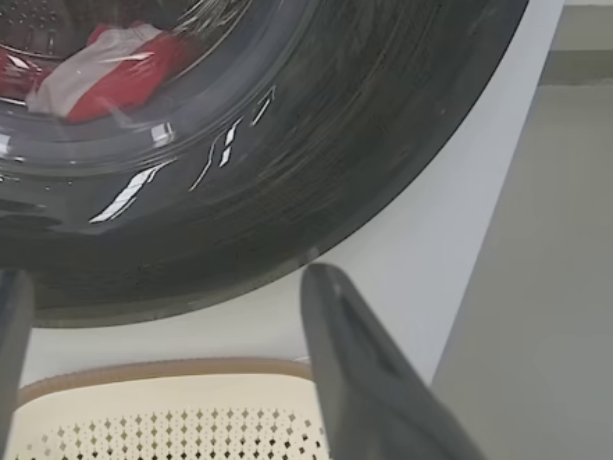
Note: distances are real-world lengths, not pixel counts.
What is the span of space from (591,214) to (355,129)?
0.780 m

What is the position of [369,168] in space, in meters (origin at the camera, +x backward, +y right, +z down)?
(-0.414, 0.035, -0.036)

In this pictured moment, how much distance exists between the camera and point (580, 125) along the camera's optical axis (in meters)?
1.329

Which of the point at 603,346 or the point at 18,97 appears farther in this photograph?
the point at 603,346

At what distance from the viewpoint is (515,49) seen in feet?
1.369

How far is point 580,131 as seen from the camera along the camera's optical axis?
1.310 m

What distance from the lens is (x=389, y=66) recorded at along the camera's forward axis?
39.8 cm

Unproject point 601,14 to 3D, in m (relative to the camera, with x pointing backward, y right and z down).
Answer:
(-1.513, 0.594, -0.443)

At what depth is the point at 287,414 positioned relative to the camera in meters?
0.552

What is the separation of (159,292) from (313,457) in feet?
0.742

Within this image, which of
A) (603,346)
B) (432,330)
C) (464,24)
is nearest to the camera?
(464,24)

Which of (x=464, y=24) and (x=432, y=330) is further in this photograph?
(x=432, y=330)

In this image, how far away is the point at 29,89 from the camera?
1.346ft

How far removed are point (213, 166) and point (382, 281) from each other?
15.4cm

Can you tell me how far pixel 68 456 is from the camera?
51.7 centimetres

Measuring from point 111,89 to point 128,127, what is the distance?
0.026 m

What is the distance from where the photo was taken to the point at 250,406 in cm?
54.6

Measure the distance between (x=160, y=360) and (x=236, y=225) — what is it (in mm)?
160

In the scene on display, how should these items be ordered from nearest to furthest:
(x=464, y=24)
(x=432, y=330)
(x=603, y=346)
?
(x=464, y=24)
(x=432, y=330)
(x=603, y=346)

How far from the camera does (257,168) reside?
1.379ft

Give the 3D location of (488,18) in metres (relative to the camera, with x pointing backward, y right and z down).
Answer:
(-0.371, 0.092, -0.109)

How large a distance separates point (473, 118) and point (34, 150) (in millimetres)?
274
